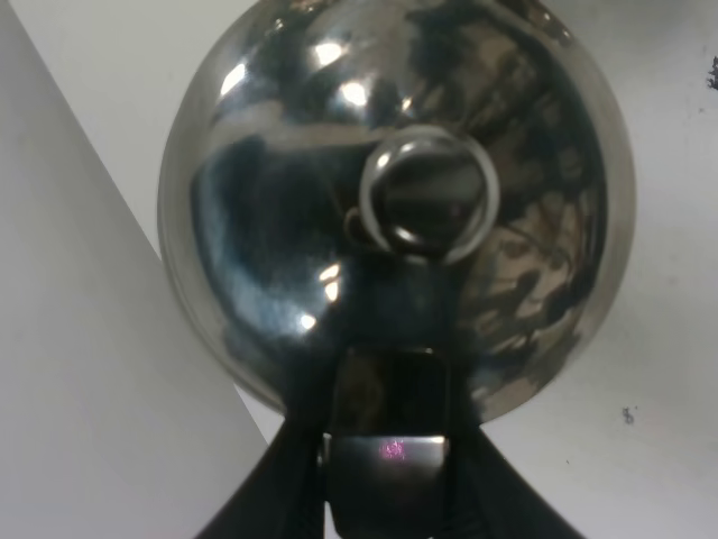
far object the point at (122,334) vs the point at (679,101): point at (122,334)
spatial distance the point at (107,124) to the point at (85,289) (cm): 9
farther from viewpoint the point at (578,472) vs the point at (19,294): point at (19,294)
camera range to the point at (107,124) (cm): 34
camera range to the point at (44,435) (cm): 35
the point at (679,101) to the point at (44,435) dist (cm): 33
